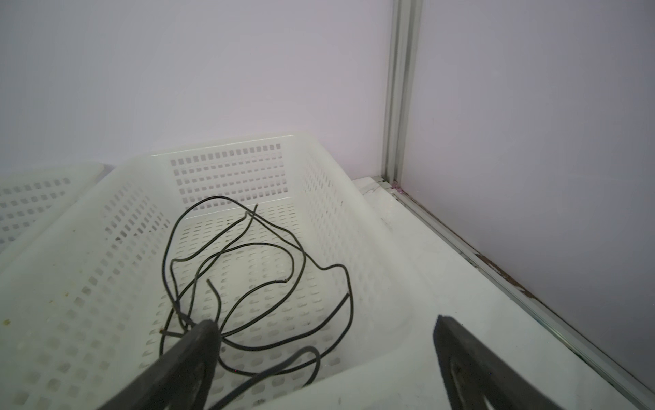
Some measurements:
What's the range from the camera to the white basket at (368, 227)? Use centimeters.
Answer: It's roughly 17.9 cm from the lens.
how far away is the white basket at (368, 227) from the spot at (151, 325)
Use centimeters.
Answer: Roughly 22.9 cm in a straight line.
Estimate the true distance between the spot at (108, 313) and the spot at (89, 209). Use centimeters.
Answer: Looks like 9.5 cm.
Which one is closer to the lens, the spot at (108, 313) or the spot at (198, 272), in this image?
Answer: The spot at (108, 313) is the nearer one.
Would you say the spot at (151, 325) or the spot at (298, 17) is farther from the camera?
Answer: The spot at (298, 17) is the more distant one.
